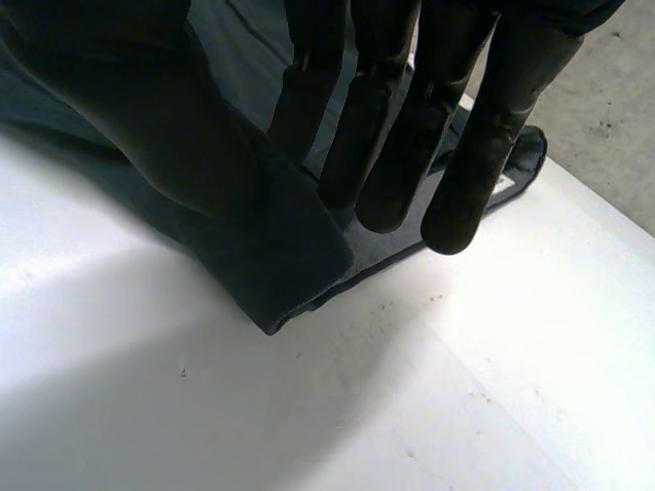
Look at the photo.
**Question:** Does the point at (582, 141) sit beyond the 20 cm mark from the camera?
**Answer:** yes

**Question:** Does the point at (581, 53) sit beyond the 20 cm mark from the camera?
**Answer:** yes

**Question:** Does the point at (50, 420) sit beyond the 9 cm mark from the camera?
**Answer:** yes

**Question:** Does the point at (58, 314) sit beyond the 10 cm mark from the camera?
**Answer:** yes

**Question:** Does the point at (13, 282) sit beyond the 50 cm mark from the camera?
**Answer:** no

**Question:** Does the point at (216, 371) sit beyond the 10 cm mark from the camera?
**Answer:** yes

